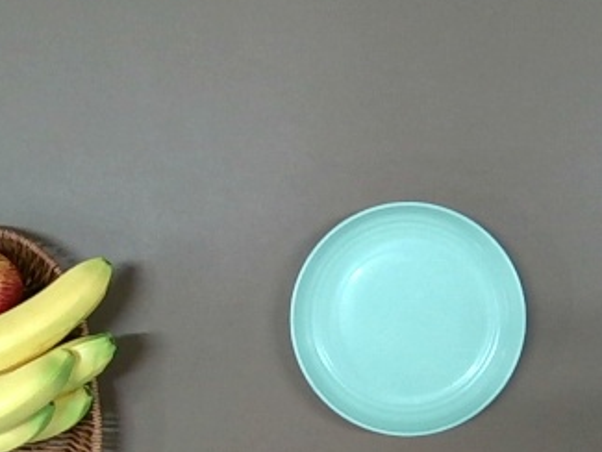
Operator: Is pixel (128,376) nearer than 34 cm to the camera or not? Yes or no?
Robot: no
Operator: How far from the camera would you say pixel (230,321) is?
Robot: 64 cm
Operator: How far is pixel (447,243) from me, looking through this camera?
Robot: 61 cm
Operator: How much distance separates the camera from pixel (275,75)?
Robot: 64 cm
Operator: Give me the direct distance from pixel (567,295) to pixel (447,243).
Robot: 11 cm
